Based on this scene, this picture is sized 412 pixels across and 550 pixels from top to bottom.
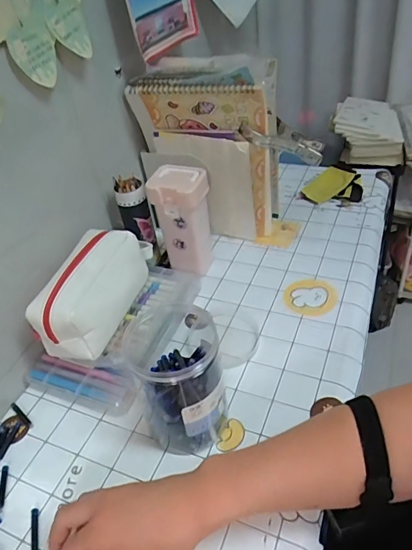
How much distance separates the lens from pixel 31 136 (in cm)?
54.3

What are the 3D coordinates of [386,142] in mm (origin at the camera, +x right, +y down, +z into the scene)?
(572, -418, 1355)

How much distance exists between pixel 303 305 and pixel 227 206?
9.12 inches

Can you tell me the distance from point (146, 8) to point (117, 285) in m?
0.43

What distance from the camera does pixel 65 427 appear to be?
0.54m

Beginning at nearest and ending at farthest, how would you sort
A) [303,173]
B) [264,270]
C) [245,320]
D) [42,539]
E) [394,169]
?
[42,539] < [245,320] < [264,270] < [303,173] < [394,169]

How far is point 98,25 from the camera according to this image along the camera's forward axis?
60.1cm

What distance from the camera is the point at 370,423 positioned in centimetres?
38.2

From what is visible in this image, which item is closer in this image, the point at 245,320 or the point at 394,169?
the point at 245,320

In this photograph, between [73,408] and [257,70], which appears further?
[257,70]

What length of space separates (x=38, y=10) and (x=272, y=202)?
1.576 feet

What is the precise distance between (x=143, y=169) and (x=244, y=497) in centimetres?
57.6

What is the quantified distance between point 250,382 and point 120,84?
0.50 metres

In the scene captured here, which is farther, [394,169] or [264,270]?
[394,169]

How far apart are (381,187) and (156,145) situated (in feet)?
1.60

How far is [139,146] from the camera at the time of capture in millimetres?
755

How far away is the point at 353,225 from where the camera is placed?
2.655 feet

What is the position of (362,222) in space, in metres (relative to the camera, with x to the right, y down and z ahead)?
(0.296, -0.100, 0.812)

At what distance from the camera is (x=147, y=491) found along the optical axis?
0.39 m

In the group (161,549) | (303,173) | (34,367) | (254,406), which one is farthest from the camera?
(303,173)

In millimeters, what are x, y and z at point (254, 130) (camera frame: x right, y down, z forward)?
(76, -227, 672)

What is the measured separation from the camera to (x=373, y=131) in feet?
4.43

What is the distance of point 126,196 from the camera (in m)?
0.67
